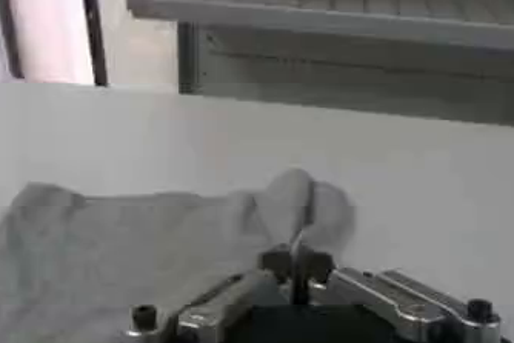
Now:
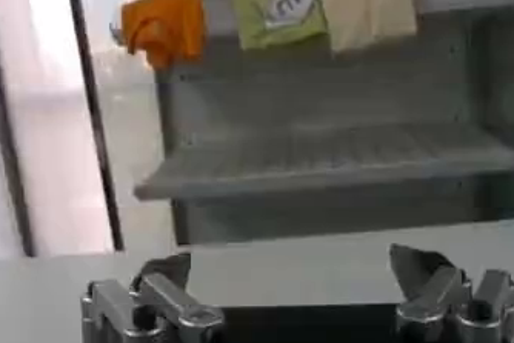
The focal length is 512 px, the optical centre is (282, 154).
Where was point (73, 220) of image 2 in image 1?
[63, 31]
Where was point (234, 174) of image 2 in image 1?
[263, 2]
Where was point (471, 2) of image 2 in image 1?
out of view
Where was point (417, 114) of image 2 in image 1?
out of view
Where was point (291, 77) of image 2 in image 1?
out of view
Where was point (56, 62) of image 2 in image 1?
out of view
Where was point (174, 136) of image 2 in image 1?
out of view
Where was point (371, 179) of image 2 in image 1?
[446, 40]
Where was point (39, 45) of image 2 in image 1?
out of view
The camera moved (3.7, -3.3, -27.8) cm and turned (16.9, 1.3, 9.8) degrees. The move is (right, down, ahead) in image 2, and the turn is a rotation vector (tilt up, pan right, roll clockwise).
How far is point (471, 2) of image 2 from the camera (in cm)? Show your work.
Same point in image 1: out of view, so can't triangulate
Estimated depth ≈ 107.7 cm
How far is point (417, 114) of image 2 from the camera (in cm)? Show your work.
Same point in image 1: out of view, so can't triangulate
Estimated depth ≈ 148.4 cm
